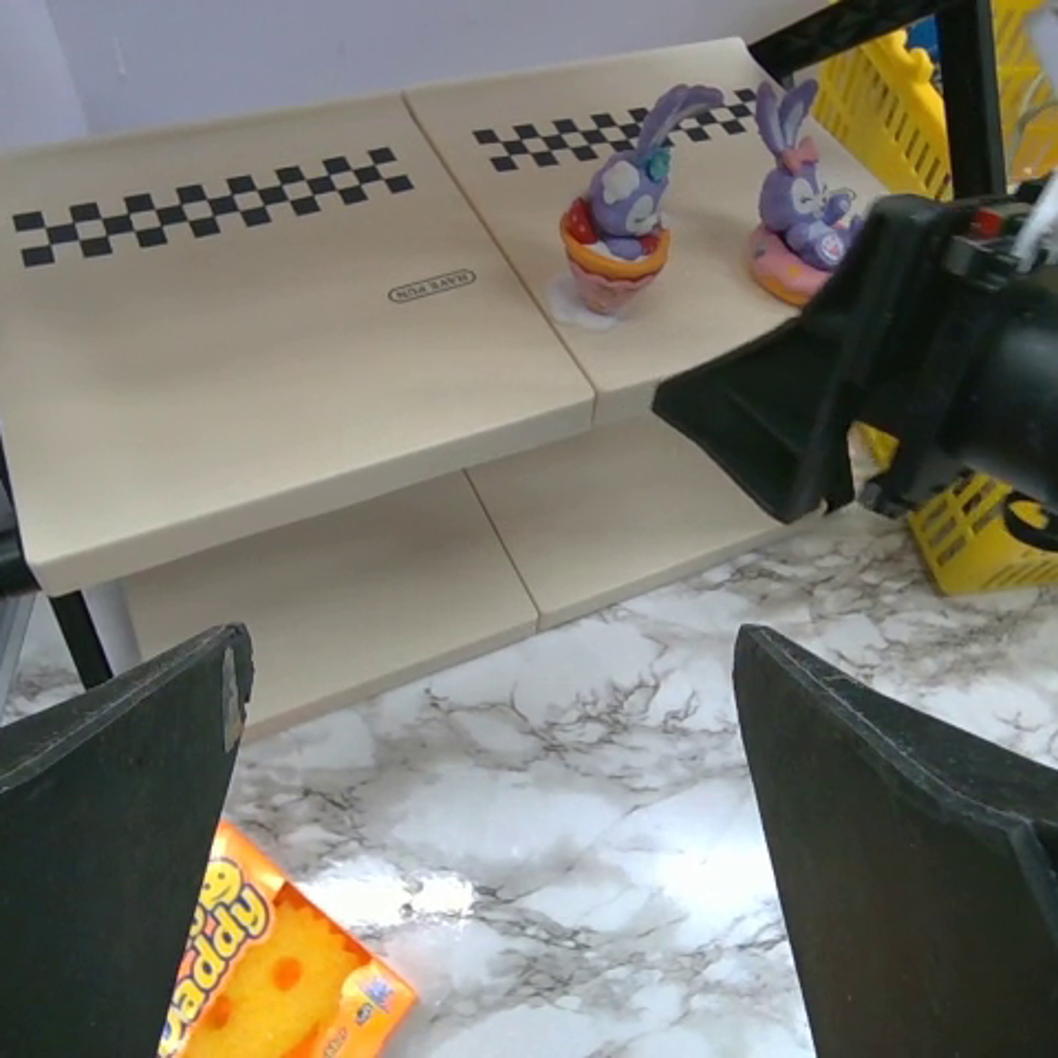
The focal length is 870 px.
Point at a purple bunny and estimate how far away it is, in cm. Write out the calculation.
Position in the image: (624, 188)
Endpoints: (605, 245), (683, 85)
Apparent span = sqrt((683 - 605)^2 + (245 - 85)^2) = 178 px
Actual span: about 6.8 cm
Distance = focal length * actual span / apparent span = 870 * 6.8 / 178 = 33.2 cm
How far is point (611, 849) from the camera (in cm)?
49.7
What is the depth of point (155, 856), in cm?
11.3
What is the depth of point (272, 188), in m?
0.42
